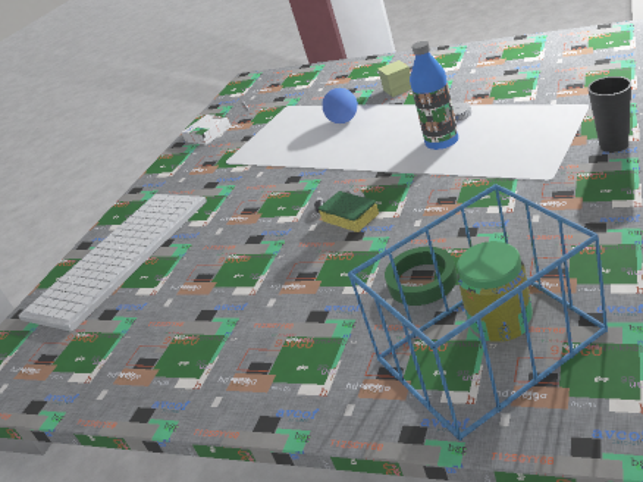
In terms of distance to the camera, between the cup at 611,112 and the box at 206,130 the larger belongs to the box.
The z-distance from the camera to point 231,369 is 0.98 metres.
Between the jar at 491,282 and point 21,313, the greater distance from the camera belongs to point 21,313.
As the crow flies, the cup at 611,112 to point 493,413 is 0.55 metres.
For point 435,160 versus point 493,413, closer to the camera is point 493,413.
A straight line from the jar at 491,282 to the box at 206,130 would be 0.96 metres long.
